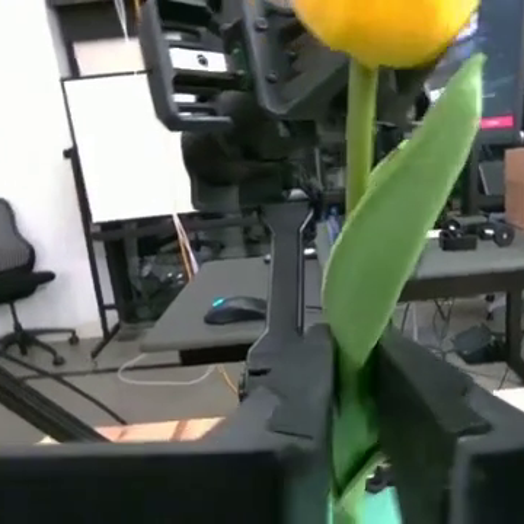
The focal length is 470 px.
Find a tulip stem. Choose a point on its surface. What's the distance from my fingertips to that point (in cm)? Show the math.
Where the fingertips would meet: at (362, 341), depth ≈ 10.9 cm
Tulip stem: at (358, 146), depth ≈ 9.4 cm
Ahead = object depth - fingertip depth = 9.4 - 10.9 = -1.5 cm
Right of the fingertips ≈ -0.2 cm
Down from the fingertips ≈ -4.1 cm
Straight-line distance = sqrt(ahead^2 + right^2 + down^2) = sqrt((-1.5)^2 + (-0.2)^2 + (-4.1)^2) = 4.4 cm
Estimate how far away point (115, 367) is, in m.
2.927
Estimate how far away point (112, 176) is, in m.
2.976
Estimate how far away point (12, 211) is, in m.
3.220
